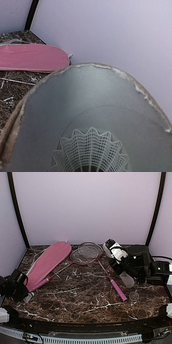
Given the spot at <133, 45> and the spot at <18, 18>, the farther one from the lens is the spot at <18, 18>.
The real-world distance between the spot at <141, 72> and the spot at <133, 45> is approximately 13 centimeters.
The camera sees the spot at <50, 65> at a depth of 58 centimeters.
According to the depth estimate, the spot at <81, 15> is 58 centimeters from the camera.
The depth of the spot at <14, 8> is 58 centimeters.
